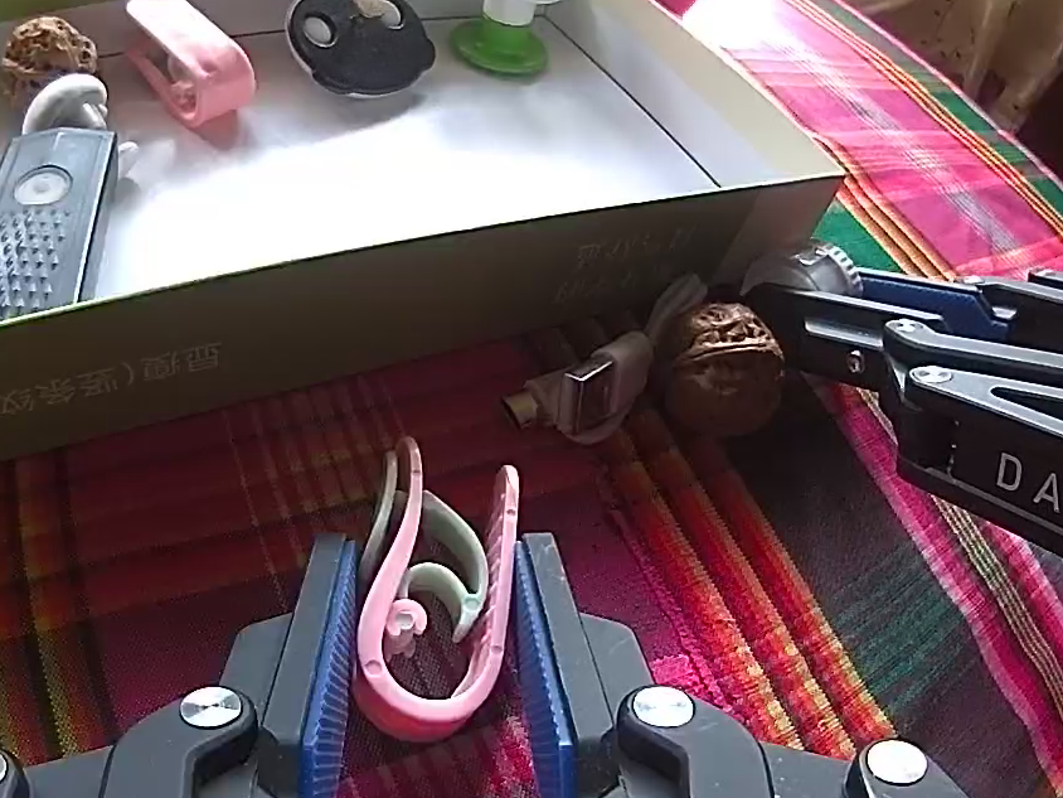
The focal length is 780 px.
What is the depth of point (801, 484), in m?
0.157
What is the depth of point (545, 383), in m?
0.154
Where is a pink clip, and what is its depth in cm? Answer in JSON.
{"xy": [203, 76], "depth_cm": 18.6}
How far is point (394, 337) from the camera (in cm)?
15.0
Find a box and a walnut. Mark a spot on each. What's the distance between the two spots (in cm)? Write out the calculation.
Box: at (364, 275), depth ~ 13.2 cm
Walnut: at (721, 361), depth ~ 14.7 cm
Gap in the image plane ~ 7.0 cm
Depth gap = 14.7 - 13.2 = 1.5 cm
Distance = sqrt(gap in the image plane**2 + depth gap**2) = sqrt(7.0**2 + 1.5**2) = 7.2 cm
